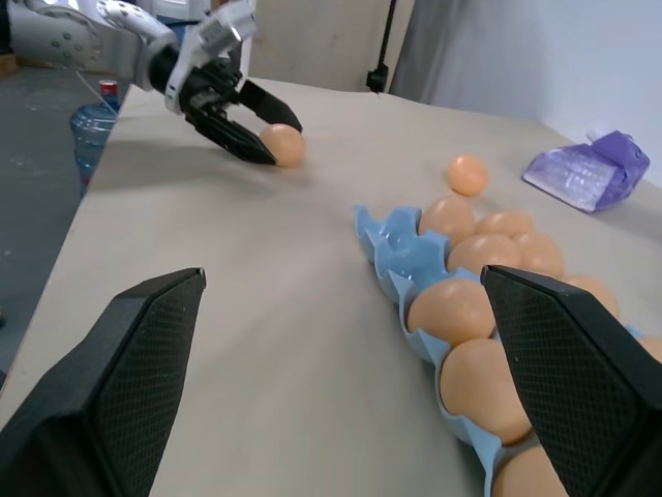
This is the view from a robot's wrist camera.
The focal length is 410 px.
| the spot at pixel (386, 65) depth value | 108.9 centimetres |
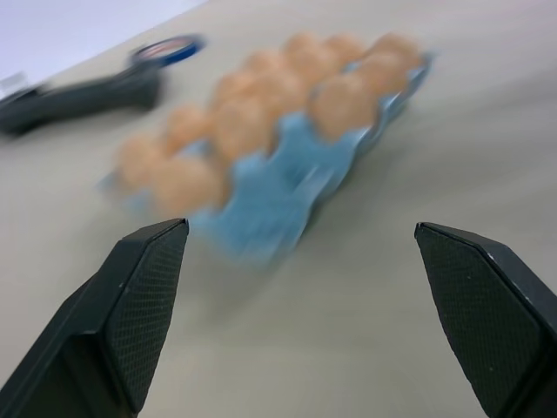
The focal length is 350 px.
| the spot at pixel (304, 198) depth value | 18.7 centimetres |
